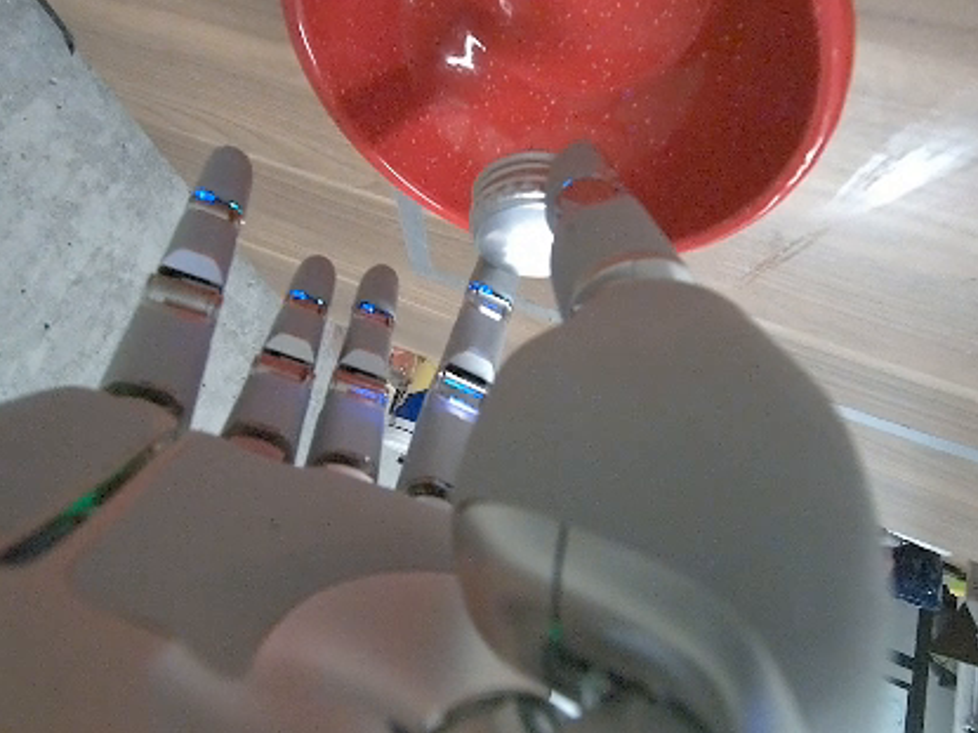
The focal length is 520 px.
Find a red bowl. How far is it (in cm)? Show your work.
Position in the image: (731, 55)
Edge pixels: (309, 81), (847, 81)
Apparent size = 847 - 309 = 538 px
True size: about 15.6 cm
Depth = focal length * true size / apparent size = 520 * 15.6 / 538 = 15.1 cm
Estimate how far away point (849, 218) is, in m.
0.221
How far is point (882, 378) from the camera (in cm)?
31.9
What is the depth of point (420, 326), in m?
0.571
